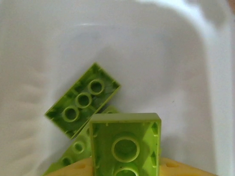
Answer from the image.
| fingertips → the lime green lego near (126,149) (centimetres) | 1.6 |
